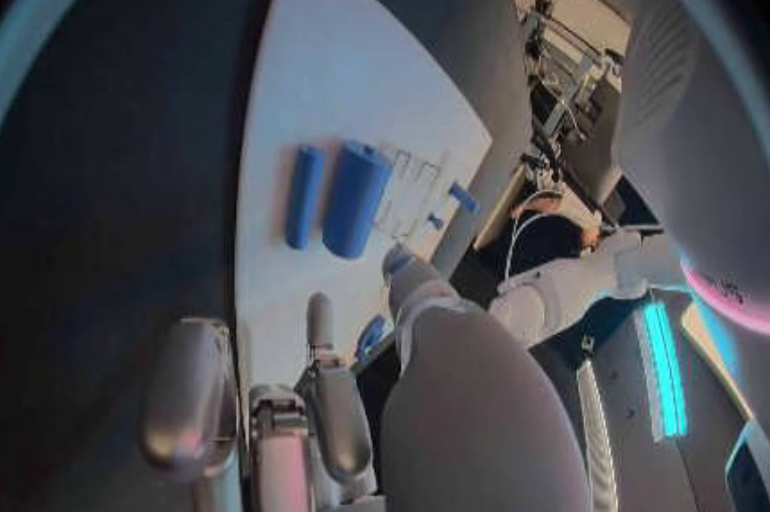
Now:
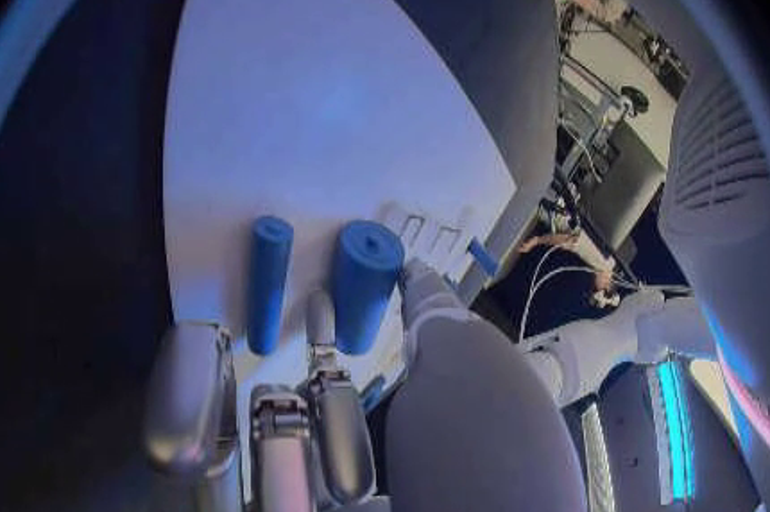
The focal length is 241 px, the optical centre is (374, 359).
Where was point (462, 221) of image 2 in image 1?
[443, 161]
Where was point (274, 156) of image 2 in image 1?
[312, 104]
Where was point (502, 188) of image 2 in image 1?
[479, 140]
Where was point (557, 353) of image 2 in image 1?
[540, 289]
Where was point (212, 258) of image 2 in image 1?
[268, 169]
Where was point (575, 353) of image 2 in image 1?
[557, 289]
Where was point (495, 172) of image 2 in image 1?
[469, 124]
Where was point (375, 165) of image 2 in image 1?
[373, 115]
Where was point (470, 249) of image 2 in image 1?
[453, 190]
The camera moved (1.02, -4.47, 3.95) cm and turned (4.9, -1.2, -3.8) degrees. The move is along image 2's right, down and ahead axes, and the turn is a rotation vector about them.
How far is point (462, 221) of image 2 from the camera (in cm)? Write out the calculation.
Same point in image 1: (443, 161)
Lens distortion: too large to triangulate
Depth by eye ≈ 21.2 cm
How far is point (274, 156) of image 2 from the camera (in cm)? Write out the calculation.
Same point in image 1: (312, 104)
Lens distortion: too large to triangulate
Depth by eye ≈ 6.6 cm
